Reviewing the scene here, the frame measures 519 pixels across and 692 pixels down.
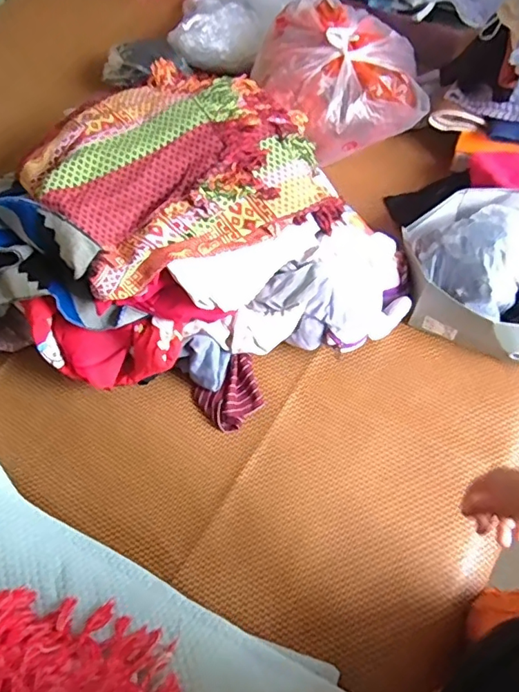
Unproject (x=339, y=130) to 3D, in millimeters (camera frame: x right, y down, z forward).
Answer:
(167, -451, 1085)

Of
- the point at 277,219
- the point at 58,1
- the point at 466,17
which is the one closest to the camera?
the point at 277,219

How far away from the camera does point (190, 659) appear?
64.5 centimetres

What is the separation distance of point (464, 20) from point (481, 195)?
171.6 cm

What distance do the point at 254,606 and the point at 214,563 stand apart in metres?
0.089

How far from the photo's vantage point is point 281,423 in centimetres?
93.2

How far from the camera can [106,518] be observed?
0.861m

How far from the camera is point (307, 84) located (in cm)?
107.9

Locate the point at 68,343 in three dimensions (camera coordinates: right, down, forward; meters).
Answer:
(-0.329, -0.004, 0.896)

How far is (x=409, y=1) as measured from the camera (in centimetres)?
218.5

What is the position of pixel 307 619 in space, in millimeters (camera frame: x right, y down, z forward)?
(73, 418, 792)

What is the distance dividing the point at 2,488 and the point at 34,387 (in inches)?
10.60

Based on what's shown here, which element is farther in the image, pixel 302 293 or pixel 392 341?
pixel 392 341

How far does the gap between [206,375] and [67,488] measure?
30.6cm

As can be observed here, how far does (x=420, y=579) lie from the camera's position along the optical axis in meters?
0.786

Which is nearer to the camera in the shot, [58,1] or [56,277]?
[56,277]

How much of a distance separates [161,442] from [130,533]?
163 millimetres

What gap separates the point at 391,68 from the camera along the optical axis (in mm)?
1106

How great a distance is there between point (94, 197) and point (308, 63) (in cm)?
57.6

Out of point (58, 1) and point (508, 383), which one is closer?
point (508, 383)

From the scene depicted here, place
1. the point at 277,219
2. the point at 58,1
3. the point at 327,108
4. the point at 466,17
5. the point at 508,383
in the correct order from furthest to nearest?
the point at 466,17 → the point at 58,1 → the point at 327,108 → the point at 508,383 → the point at 277,219

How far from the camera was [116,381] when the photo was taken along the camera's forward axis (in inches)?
35.71

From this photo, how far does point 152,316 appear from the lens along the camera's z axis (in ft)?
2.881
